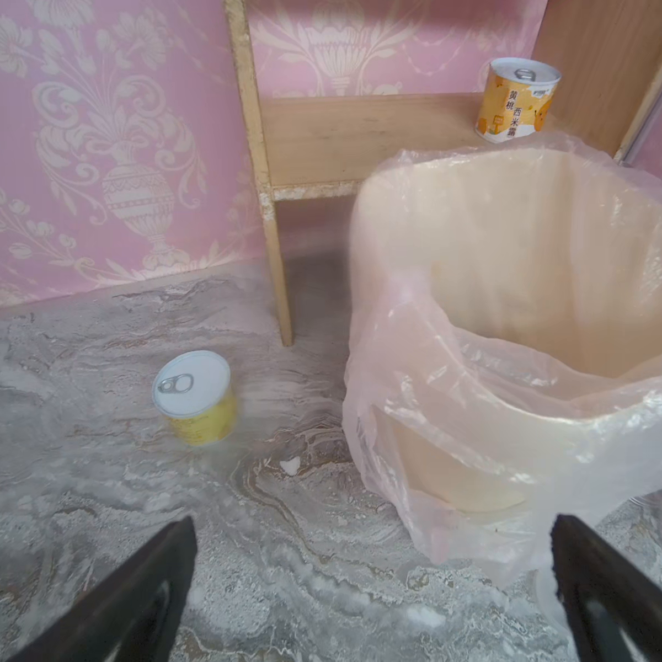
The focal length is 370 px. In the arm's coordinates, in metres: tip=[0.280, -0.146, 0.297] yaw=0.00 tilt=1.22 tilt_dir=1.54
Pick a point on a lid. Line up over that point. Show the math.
Lid: pixel (192, 382)
Going straight down, the gripper lands at: (344, 643)
Offset right in the image ≈ -0.167 m
Offset up in the image ≈ 0.191 m
Image right, in the arm's axes = (cos(yaw), sin(yaw)) = (cos(0.00), sin(0.00)) = (1.000, 0.000)
Image up, in the arm's axes = (-sin(yaw), cos(yaw)) = (0.000, 1.000)
Move = offset right * image right + offset up * image up = -0.167 * (1.000, 0.000) + 0.191 * (0.000, 1.000) = (-0.167, 0.191) m
Goal = tip + move = (0.280, -0.146) + (-0.167, 0.191) = (0.113, 0.045) m
Length of the move = sqrt((-0.167)^2 + 0.191^2) = 0.254 m
Lined up before the move (within 0.02 m)? 0.254 >= 0.02, so no
